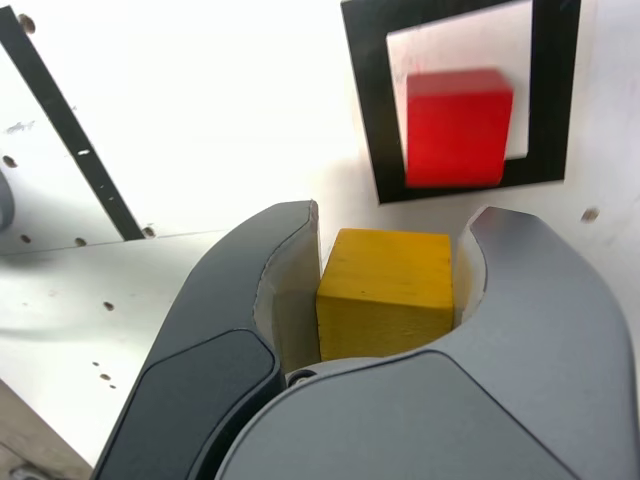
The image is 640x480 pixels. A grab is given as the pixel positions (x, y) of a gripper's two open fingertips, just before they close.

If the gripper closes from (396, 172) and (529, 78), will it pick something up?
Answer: Yes

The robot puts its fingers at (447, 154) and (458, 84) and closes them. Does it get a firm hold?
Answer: No

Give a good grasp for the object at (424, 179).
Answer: [[382, 124], [520, 116]]

